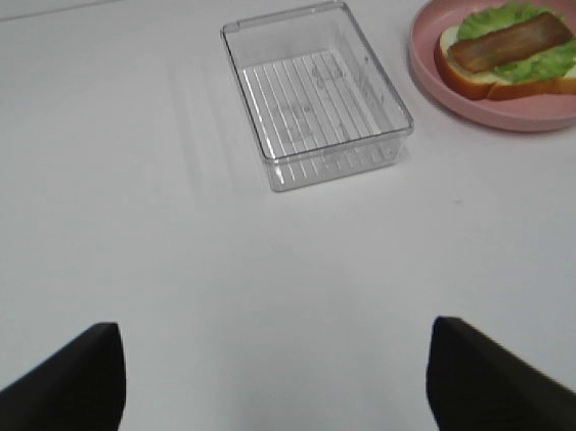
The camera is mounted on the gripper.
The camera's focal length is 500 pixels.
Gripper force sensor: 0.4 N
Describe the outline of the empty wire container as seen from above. It is roughly rectangular.
is the plate at [502, 112] more right than the gripper fingers
Answer yes or no. Yes
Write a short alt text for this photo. An empty wire basket sits on a pale tabletop near a sandwich with lettuce on a pink plate.
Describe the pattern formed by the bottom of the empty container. Its bottom is made of thin, parallel bars with gaps between them.
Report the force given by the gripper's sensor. 0.4 N
